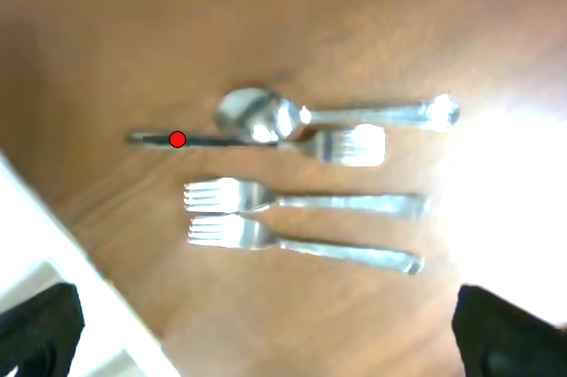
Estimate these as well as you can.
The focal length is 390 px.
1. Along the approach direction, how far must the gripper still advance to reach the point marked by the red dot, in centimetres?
The forward offset of the point marked by the red dot from the gripper's fingertips along the gripper's axis is 22.4 cm.
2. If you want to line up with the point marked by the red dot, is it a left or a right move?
Relative to the end effector, the point marked by the red dot falls on the left.
